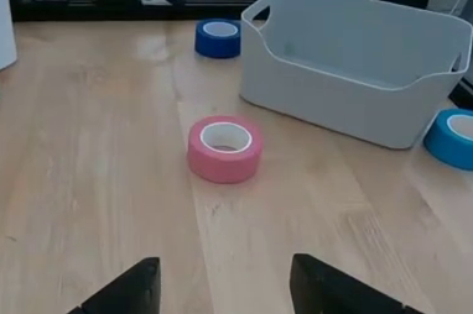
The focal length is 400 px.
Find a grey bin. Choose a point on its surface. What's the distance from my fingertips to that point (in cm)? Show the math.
Where the fingertips would meet: at (225, 270), depth ~ 10.9 cm
Grey bin: at (364, 57), depth ~ 44.6 cm
Forward = object depth - fingertip depth = 44.6 - 10.9 = 33.7 cm
Right of the fingertips ~ 18.9 cm
Down from the fingertips ~ -18.2 cm
Straight-line distance = sqrt(forward**2 + right**2 + down**2) = sqrt(33.7**2 + 18.9**2 + (-18.2)**2) = 42.7 cm
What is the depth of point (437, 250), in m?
0.29
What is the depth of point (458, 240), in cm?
29.5
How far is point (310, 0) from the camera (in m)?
0.44
